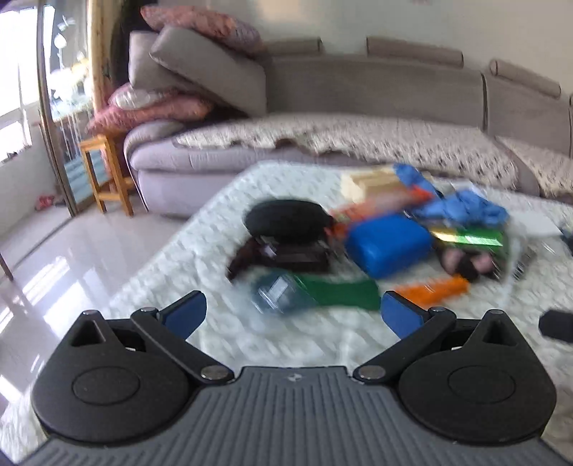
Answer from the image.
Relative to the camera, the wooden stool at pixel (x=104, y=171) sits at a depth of 1333mm.
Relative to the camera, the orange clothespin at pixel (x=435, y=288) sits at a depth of 187mm.
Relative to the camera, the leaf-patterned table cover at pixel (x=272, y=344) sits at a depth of 165mm.
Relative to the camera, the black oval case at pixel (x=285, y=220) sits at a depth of 213mm.
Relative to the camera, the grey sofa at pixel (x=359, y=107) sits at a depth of 1320mm.
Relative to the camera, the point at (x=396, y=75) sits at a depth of 1181mm.
